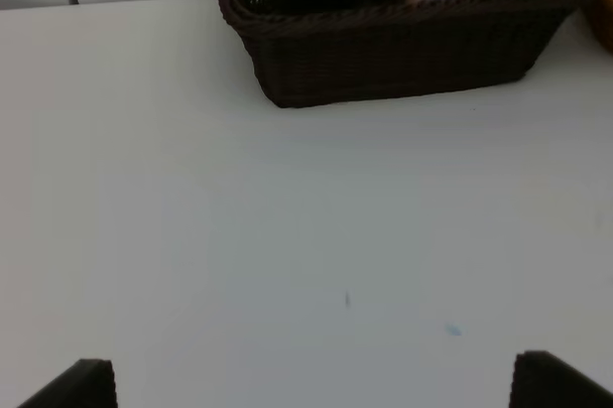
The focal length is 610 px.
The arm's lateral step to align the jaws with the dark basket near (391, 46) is 2.9 inches to the right.
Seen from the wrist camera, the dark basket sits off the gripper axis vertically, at 0.6 inches up.
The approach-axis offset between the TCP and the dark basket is 15.8 inches.
